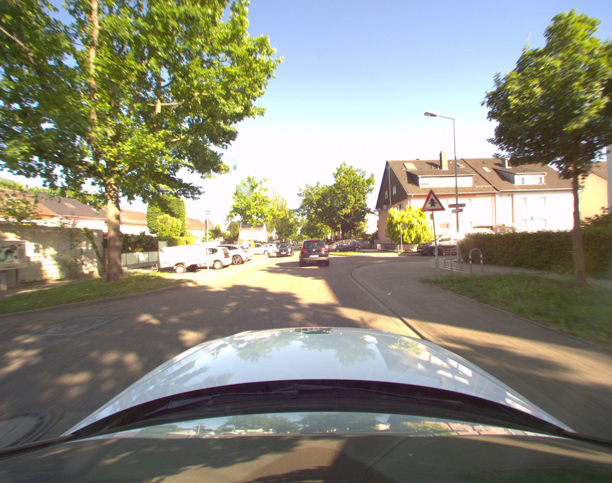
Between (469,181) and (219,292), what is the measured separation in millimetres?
32561

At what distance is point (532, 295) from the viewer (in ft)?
14.5

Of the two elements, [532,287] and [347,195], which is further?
[347,195]

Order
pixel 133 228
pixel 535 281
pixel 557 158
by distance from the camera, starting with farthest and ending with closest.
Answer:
pixel 133 228
pixel 535 281
pixel 557 158

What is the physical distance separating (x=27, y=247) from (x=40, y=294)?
3326mm

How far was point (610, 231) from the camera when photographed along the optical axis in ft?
21.7

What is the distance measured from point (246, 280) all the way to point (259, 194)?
2129cm

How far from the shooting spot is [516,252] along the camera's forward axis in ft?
32.2

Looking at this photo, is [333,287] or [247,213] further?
[247,213]

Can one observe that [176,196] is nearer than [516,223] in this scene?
Yes

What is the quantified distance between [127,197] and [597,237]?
18826 millimetres

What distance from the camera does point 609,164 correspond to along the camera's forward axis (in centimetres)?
992

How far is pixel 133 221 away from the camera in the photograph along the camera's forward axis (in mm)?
39502

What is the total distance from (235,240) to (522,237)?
112 feet

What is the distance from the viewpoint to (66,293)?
7.24m

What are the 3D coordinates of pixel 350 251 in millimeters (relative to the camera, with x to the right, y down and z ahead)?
(5090, 1451, 29091)

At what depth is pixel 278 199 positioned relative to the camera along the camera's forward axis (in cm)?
4563

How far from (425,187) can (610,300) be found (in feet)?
86.8

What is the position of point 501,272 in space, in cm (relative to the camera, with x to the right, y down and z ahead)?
(641, 106, 768)

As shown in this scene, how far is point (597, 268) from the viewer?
701cm

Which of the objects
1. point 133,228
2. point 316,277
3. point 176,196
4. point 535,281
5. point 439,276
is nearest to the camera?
point 535,281

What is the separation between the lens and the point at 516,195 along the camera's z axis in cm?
2828

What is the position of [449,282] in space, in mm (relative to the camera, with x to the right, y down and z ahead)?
(4163, 1262, 6866)
